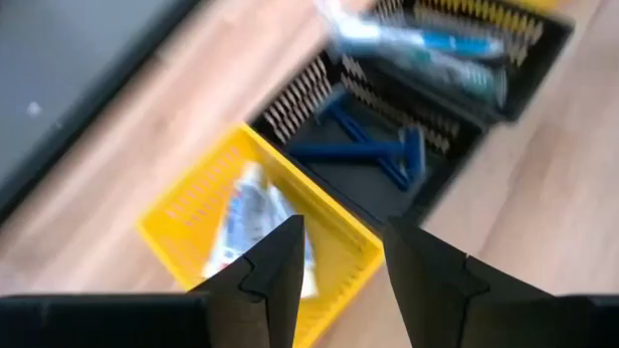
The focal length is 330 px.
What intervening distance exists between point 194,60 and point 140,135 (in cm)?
10.1

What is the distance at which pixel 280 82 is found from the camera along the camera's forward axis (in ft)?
1.107

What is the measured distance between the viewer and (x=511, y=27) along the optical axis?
0.935 feet

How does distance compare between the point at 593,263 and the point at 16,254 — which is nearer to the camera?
the point at 593,263

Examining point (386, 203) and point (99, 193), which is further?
point (99, 193)

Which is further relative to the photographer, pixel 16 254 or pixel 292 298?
pixel 16 254

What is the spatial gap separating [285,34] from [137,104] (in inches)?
6.97

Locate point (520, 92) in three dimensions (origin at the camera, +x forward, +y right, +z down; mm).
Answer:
(263, 174, -68)

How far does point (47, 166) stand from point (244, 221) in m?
0.229

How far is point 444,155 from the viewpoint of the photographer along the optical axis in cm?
28.1

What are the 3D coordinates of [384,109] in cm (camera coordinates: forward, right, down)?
(29.7, 6.9, -5.9)

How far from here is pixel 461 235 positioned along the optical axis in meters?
0.263

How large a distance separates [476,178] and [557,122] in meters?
0.094

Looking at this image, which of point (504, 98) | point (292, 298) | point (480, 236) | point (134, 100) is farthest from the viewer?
point (134, 100)

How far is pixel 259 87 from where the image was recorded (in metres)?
0.339

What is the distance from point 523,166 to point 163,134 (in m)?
0.340

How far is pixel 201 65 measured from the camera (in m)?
0.358

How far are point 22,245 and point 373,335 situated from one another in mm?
330

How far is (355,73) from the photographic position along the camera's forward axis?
29.0 cm

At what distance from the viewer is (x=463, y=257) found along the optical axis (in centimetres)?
7.2

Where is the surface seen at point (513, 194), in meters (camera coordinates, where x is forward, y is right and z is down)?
(0.269, 0.172, 0.017)

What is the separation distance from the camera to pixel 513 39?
28.9 centimetres

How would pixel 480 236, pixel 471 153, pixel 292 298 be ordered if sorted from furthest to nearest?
pixel 480 236
pixel 471 153
pixel 292 298
